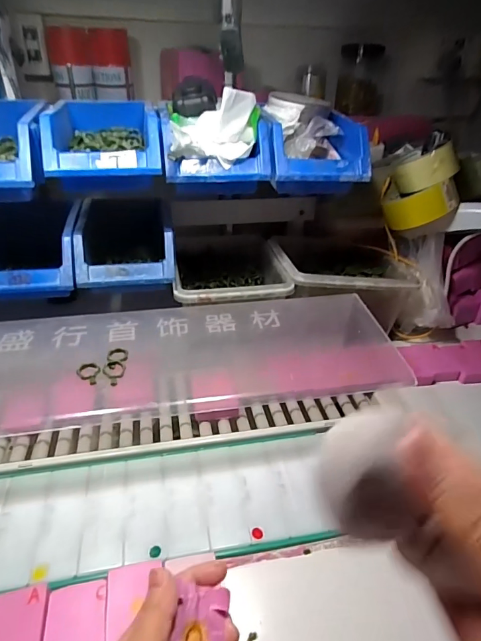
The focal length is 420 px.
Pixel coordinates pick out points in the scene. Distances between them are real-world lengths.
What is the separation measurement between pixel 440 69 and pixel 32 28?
75.1 centimetres

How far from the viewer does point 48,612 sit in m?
0.318

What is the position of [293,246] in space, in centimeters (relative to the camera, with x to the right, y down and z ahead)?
(9.0, -12.7, 70.7)

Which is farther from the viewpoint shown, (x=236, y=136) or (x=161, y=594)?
(x=236, y=136)

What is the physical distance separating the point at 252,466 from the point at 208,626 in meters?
0.179

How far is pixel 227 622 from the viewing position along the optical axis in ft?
0.915

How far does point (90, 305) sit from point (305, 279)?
0.398 meters

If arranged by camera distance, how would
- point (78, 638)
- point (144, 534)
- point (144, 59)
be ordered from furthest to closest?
1. point (144, 59)
2. point (144, 534)
3. point (78, 638)

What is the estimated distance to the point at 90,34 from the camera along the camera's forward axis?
2.186ft

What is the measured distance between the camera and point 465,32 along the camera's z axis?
0.803 m

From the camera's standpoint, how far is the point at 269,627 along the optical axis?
329 millimetres

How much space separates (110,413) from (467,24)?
3.100ft

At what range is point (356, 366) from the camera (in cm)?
57.5

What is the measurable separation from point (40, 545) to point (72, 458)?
0.102 m

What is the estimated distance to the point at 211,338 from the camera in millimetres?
496

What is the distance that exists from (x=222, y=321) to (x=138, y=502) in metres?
0.218

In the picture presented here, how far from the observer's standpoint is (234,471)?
0.439m

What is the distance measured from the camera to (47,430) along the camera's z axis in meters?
0.493

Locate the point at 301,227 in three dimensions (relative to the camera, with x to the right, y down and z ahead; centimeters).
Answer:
(10.2, -15.7, 70.3)

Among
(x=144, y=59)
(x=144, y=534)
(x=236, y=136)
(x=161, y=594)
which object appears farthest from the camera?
(x=144, y=59)

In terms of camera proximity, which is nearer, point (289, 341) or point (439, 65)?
point (289, 341)

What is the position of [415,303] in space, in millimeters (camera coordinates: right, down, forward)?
(273, -26, 649)
